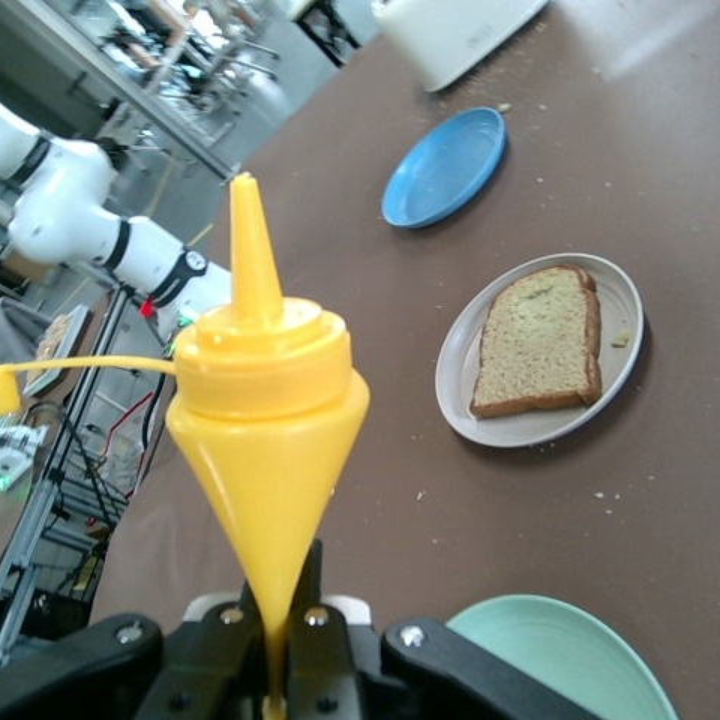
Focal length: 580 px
The bread at (542, 329): how wide? It measures about 4.4 in.
How much distance separates the camera from the plate at (621, 311)? Depth: 19.0 in.
between the yellow squeeze bottle at (269, 408) and the bread at (542, 329) which is further from camera Farther: the bread
